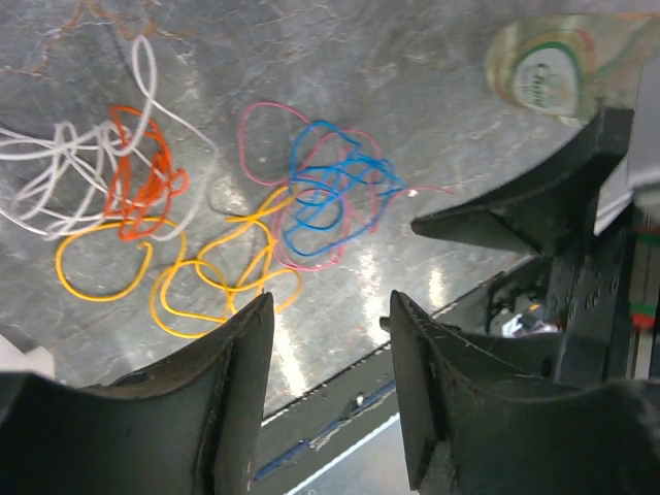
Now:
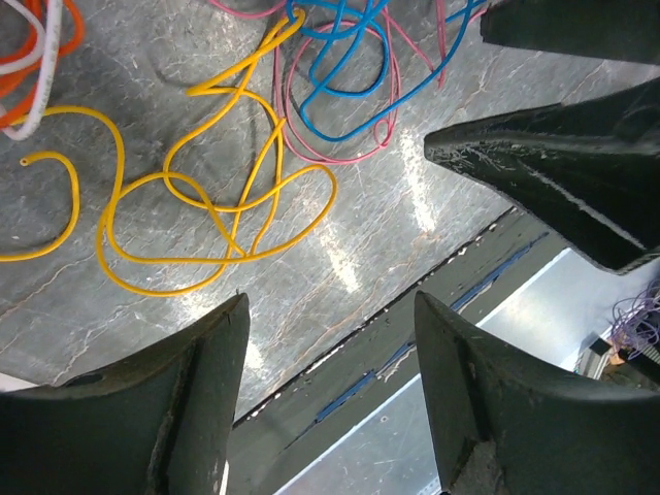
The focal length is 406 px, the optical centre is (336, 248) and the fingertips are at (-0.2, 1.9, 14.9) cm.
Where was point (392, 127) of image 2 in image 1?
[342, 251]
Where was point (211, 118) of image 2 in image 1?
[233, 232]
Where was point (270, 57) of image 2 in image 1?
[274, 204]
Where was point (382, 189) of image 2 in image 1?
[330, 290]
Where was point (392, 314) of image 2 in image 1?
[329, 389]
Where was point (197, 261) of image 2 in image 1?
[203, 317]
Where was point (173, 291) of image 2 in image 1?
[186, 334]
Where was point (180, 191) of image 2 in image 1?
[203, 273]
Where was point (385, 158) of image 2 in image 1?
[335, 270]
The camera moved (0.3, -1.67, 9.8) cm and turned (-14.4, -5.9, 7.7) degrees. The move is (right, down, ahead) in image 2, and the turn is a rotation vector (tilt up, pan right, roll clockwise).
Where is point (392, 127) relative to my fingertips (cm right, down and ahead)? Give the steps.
Same point in image 1: (342, 251)
Lens distortion: small, but the shift is too small to rely on once the turn is undone
Depth by eye ≈ 20.3 cm
Right of the camera = (x - centre x) · depth / focal length = (392 - 336) · 20.3 / 406 = 2.8 cm
Down from the camera = (y - centre y) · depth / focal length = (127 - 248) · 20.3 / 406 = -6.1 cm
From the fingertips = (right, down, depth) - fingertips = (2.8, -6.1, 20.3) - (-0.2, 1.9, 14.9) = (3.0, -8.0, 5.4) cm
Between the fingers? no
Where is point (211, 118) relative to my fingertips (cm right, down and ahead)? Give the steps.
Same point in image 1: (233, 232)
Lens distortion: small
Without the rotation = (233, 232) rotated by (14.4, 5.9, -7.7) degrees = (265, 140)
Shift in x = 265 - 211 = 54 px
Pixels from centre = 265 - 336 = -71 px
Depth = (focal length · move right - pixels from centre · move ahead) / shift = (406 · 0.3 - (-71) · 9.8) / 54 = (121.8 - (-695.8)) / 54 = 817.6 / 54 = 15.1 cm
Right of the camera = (x - centre x) · depth / focal length = (211 - 336) · 15.1 / 406 = -4.6 cm
Down from the camera = (y - centre y) · depth / focal length = (118 - 248) · 15.1 / 406 = -4.8 cm
From the fingertips = (right, down, depth) - fingertips = (-4.6, -4.8, 15.1) - (-0.2, 1.9, 14.9) = (-4.4, -6.7, 0.2) cm
Between the fingers? no
